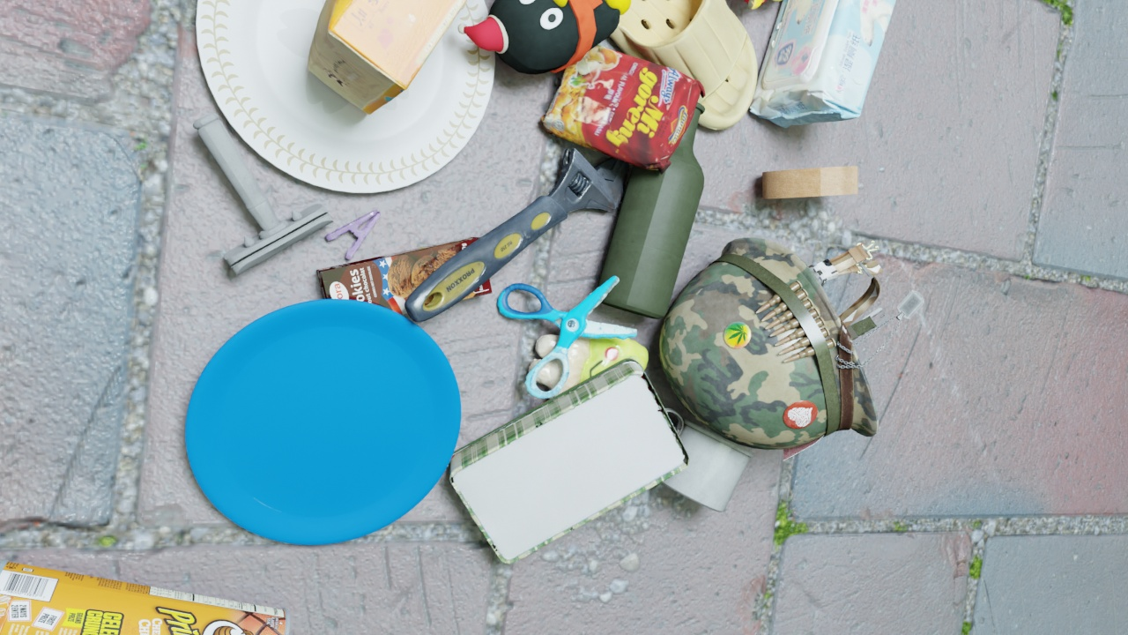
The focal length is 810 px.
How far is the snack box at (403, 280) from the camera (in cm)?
70.9
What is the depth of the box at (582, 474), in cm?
75.4
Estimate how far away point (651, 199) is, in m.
0.740
